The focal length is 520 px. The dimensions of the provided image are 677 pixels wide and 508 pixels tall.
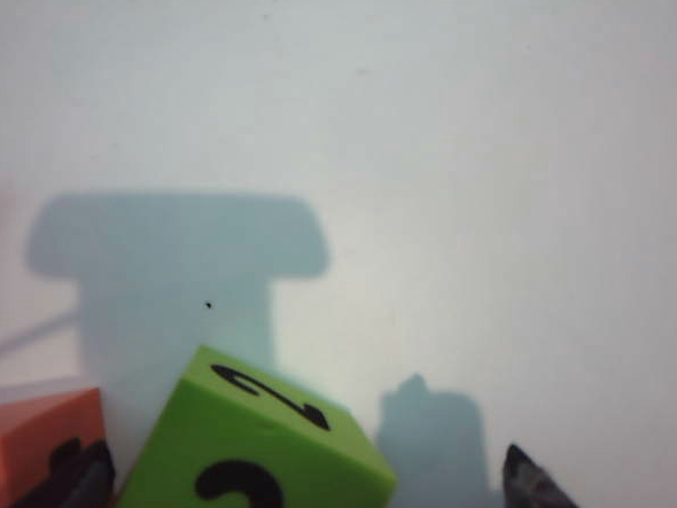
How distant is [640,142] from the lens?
0.168 m

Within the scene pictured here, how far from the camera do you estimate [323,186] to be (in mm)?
159

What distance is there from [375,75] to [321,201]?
43 millimetres

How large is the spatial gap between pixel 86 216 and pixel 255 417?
0.287ft

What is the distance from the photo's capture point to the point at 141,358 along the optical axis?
15.1 cm

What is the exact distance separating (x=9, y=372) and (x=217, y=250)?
0.214 ft

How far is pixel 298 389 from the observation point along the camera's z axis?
153mm

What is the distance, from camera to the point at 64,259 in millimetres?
151

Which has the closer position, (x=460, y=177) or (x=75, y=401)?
(x=75, y=401)

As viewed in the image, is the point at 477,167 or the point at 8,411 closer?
the point at 8,411

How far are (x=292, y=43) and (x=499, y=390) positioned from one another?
12.4 centimetres

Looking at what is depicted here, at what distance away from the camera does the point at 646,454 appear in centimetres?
16.1

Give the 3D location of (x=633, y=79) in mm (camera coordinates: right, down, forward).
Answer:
(97, -57, 169)

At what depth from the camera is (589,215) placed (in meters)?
0.165

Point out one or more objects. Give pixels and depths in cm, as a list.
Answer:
- orange block (37, 437): 11.3 cm
- green block (255, 460): 10.0 cm

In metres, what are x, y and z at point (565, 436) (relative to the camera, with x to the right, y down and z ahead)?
(0.070, 0.056, 0.159)

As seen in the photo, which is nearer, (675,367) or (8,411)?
(8,411)

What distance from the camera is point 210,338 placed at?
0.153 m
